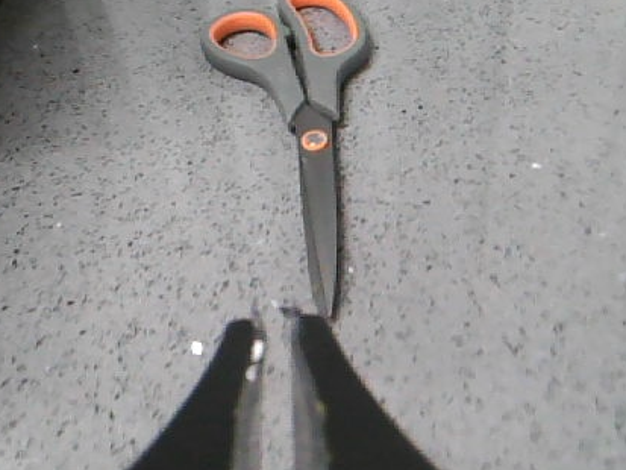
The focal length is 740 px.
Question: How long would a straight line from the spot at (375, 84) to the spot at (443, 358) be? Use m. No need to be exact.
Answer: My estimate is 0.14 m.

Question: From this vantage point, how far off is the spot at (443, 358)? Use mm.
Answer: I'd estimate 245 mm.

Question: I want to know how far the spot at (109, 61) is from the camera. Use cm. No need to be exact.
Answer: 37 cm or so.

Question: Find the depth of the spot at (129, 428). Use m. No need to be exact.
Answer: Estimated at 0.23 m.

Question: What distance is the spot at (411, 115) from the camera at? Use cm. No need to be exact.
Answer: Depth: 32 cm.

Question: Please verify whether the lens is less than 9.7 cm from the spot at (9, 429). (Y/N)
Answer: N

